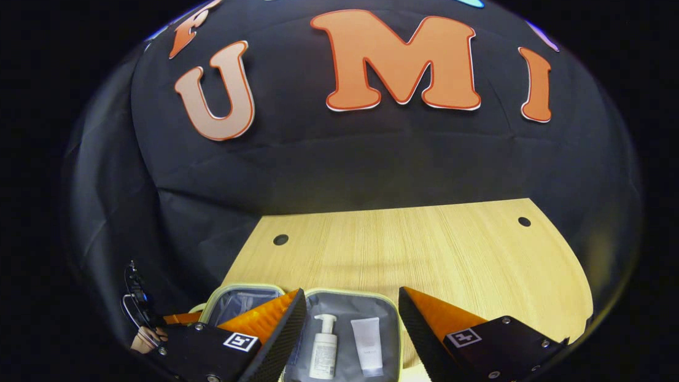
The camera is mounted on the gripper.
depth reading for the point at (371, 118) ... 42cm
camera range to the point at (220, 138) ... 47cm
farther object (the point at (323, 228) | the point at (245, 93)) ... the point at (323, 228)
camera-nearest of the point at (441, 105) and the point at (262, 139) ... the point at (441, 105)
